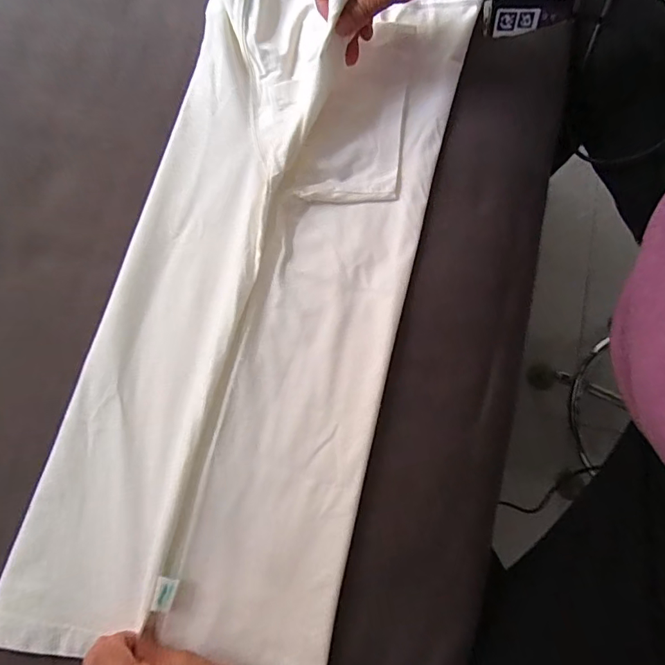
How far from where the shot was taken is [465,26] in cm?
42.5

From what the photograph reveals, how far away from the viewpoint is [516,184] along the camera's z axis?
442mm

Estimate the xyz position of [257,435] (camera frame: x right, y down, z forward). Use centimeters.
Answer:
(-6.2, 8.5, 40.3)

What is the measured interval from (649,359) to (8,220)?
548 mm

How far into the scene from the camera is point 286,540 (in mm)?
393

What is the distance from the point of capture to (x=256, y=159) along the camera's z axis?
1.369 ft

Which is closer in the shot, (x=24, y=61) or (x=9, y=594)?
(x=9, y=594)

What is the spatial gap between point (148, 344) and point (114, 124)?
23.2 cm

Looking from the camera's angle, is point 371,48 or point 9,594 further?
point 371,48

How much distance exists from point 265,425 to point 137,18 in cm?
43.3

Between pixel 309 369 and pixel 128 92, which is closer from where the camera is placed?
pixel 309 369

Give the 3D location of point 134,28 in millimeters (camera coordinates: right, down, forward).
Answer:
(-202, -316, 457)

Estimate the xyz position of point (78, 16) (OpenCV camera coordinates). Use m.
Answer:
(-0.259, -0.328, 0.458)

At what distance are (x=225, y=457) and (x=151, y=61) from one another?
1.309 ft

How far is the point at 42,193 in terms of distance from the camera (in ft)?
1.46

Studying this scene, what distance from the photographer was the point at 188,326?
0.42 meters

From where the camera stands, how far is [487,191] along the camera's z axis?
0.43 meters

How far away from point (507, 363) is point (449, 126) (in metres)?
0.24

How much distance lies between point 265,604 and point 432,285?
30.3cm

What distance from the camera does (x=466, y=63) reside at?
422mm

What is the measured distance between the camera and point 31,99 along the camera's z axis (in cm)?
45.0
